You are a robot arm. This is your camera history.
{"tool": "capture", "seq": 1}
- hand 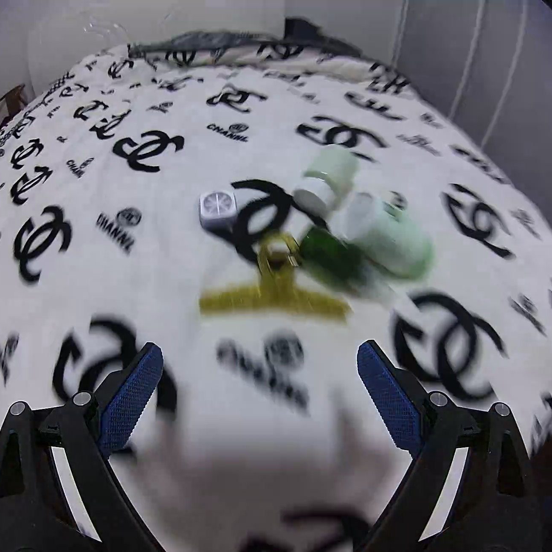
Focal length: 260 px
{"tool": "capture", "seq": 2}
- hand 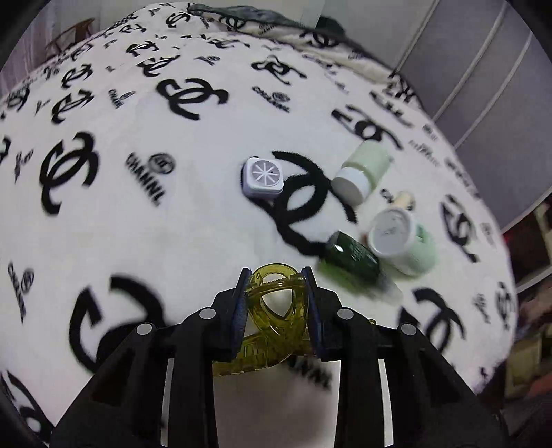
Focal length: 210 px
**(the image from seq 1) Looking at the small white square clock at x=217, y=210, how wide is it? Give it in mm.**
32 mm

